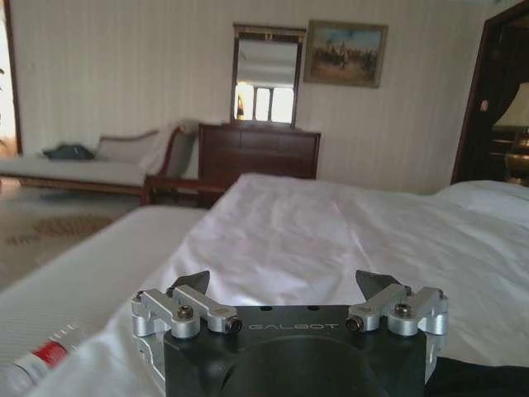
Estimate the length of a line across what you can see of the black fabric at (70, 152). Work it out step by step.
Actual span ≈ 46.8 cm
Opposite edges: (43, 152), (91, 152)
Apparent span = 91 - 43 = 48 px
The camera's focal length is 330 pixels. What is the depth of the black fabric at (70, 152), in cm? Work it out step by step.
Distance from the camera = focal length * actual span / apparent span = 330 * 46.8 / 48 = 321.7 cm
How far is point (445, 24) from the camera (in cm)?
325.3
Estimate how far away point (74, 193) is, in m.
3.506
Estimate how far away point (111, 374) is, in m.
0.312
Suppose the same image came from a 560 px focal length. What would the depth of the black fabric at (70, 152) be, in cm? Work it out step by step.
Distance from the camera = focal length * actual span / apparent span = 560 * 46.8 / 48 = 546.0 cm
